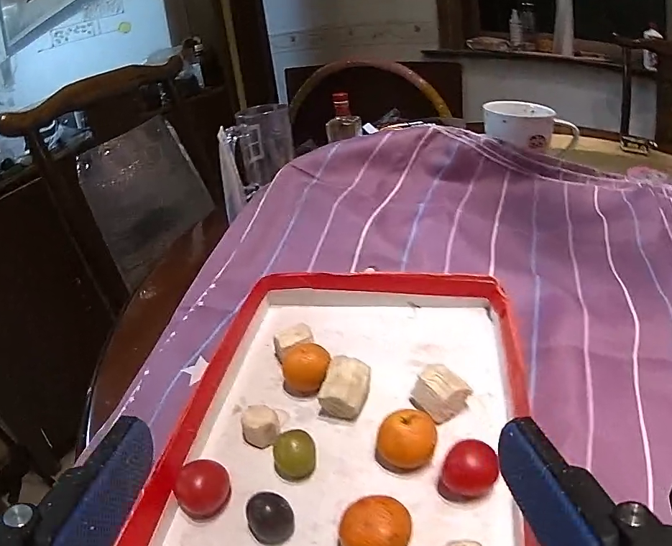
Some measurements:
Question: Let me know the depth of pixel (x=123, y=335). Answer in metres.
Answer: 0.432 metres

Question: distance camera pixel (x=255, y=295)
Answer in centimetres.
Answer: 36.6 centimetres

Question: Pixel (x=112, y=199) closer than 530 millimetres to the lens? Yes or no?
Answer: no

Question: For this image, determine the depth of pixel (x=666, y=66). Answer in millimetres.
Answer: 1072 millimetres

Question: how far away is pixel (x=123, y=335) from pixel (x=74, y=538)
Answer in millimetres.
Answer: 413 millimetres

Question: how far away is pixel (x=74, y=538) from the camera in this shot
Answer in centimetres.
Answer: 6.0 centimetres

